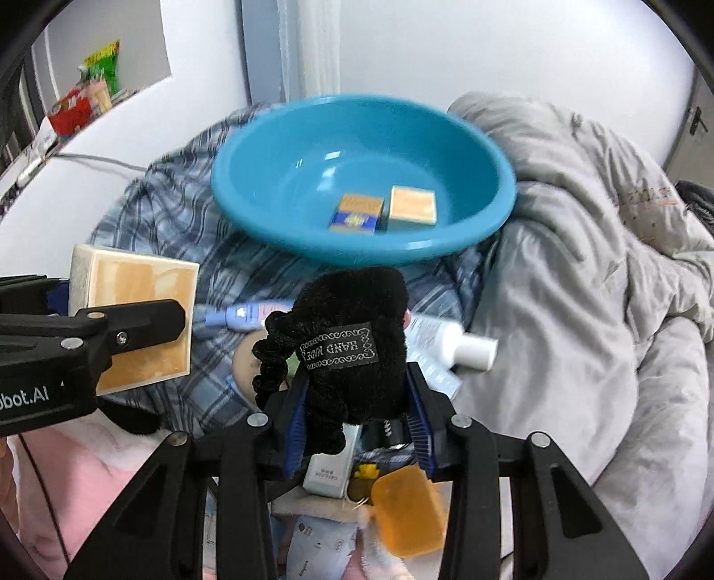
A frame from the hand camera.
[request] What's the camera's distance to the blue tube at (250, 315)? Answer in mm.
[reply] 251 millimeters.
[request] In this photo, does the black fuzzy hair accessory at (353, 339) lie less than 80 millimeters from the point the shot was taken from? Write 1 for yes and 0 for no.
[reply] 0
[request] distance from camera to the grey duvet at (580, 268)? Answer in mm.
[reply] 174 millimeters.
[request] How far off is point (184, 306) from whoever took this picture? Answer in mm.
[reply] 108 millimeters.
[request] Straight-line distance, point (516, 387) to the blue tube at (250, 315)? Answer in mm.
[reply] 234 millimeters.
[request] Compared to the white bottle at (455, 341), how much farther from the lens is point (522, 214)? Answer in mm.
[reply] 50 millimeters.
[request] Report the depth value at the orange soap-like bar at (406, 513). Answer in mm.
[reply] 126 millimeters.
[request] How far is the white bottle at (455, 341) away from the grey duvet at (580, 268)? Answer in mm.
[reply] 133 millimeters.
